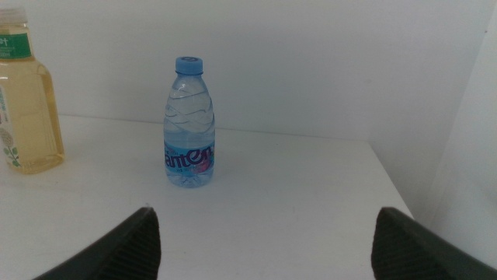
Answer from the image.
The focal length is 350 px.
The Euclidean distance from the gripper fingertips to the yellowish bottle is 42.5 centimetres.
